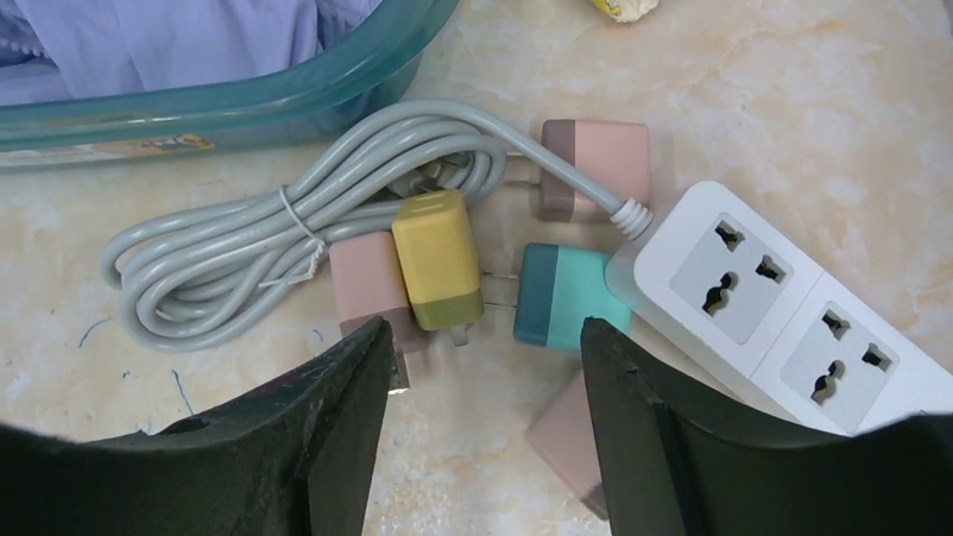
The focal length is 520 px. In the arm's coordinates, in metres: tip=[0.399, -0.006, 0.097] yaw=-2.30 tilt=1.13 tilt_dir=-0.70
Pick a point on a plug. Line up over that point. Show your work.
Plug: at (435, 245)
Spot straight below the gripper: (504, 347)
Gap right in the image ≈ -0.022 m
Gap up in the image ≈ 0.032 m
Image right, in the arm's axes = (cos(yaw), sin(yaw)) = (cos(-2.30), sin(-2.30)) = (-0.666, -0.746)
Image up, in the arm's axes = (-sin(yaw), cos(yaw)) = (0.746, -0.666)
Move = gap right * image right + gap up * image up = -0.022 * (-0.666, -0.746) + 0.032 * (0.746, -0.666) = (0.039, -0.005) m
Target = tip + move = (0.399, -0.006) + (0.039, -0.005) = (0.438, -0.011) m
Length of the move = sqrt(0.039^2 + (-0.005)^2) = 0.039 m
Already lined up (within 0.02 m)? 0.039 >= 0.02, so no
